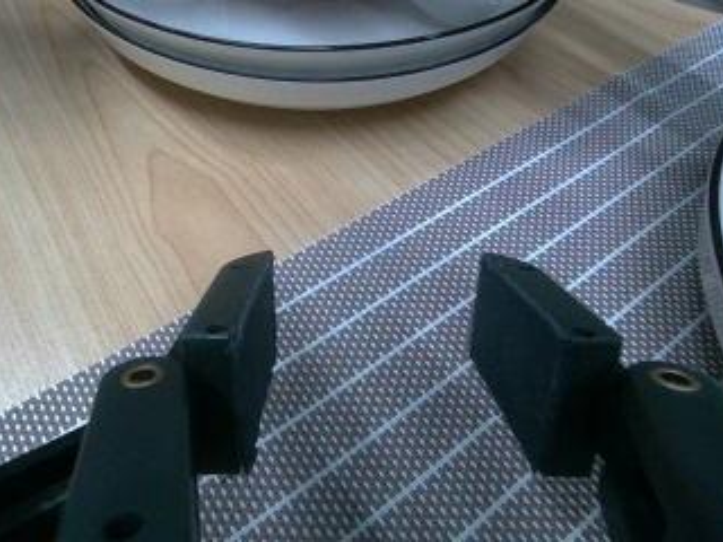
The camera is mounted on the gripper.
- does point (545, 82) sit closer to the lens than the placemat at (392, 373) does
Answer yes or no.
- no
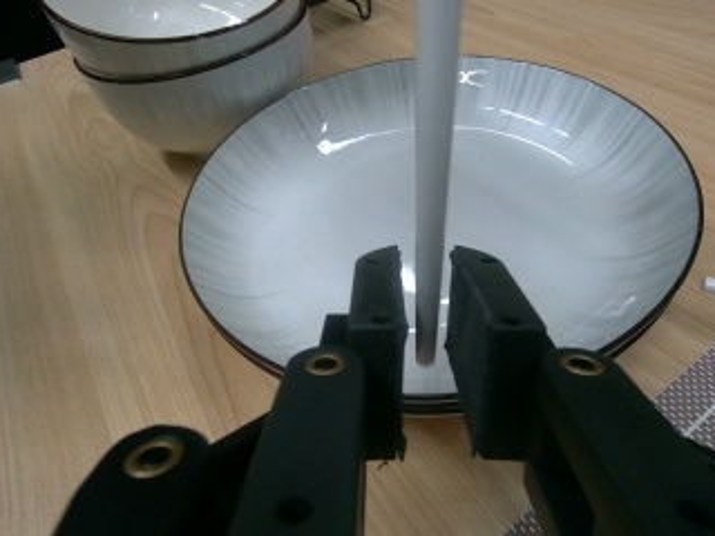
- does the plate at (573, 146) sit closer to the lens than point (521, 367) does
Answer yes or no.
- no
